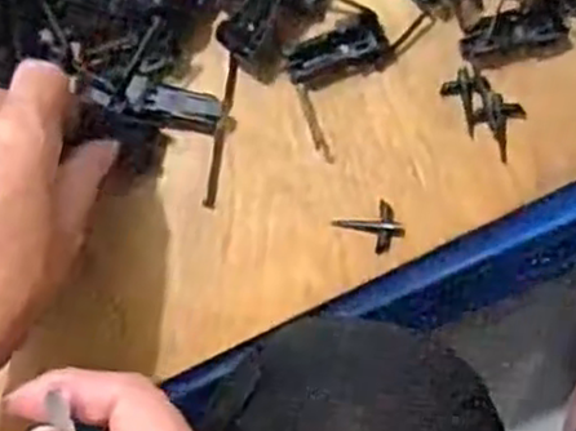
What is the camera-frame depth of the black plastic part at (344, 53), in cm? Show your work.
Edge pixels: (290, 79), (383, 29)
Physical size across the view ≈ 5.0 cm
Apparent size = sqrt((383 - 290)^2 + (79 - 29)^2) = 106 px
Focal length ≈ 900 px
Distance = focal length * physical size / apparent size = 900 * 5.0 / 106 = 42.5 cm
